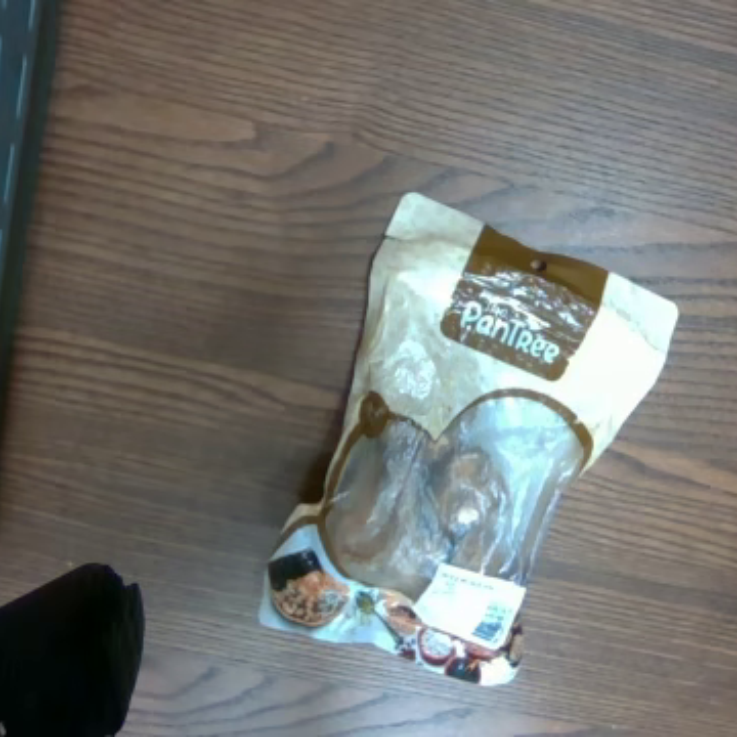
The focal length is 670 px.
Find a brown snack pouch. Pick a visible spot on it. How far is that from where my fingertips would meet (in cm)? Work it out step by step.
Where the fingertips would meet: at (444, 605), depth ≈ 9.5 cm
Brown snack pouch: at (514, 338), depth ≈ 33.3 cm
Forward = object depth - fingertip depth = 33.3 - 9.5 = 23.8 cm
Right of the fingertips ≈ 3.3 cm
Down from the fingertips ≈ -4.9 cm
Distance = √(forward² + right² + down²) = √(23.8² + 3.3² + (-4.9)²) = 24.5 cm
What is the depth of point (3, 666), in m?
0.07
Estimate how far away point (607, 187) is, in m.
0.35
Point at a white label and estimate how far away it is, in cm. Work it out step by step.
Position in the image: (469, 604)
Edge pixels: (426, 590), (513, 619)
Size in the image = √((513 - 426)² + (619 - 590)²) = 92 px
True size ≈ 4.7 cm
Depth = focal length · true size / size in the image = 670 · 4.7 / 92 = 34.2 cm
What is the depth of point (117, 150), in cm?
32.8
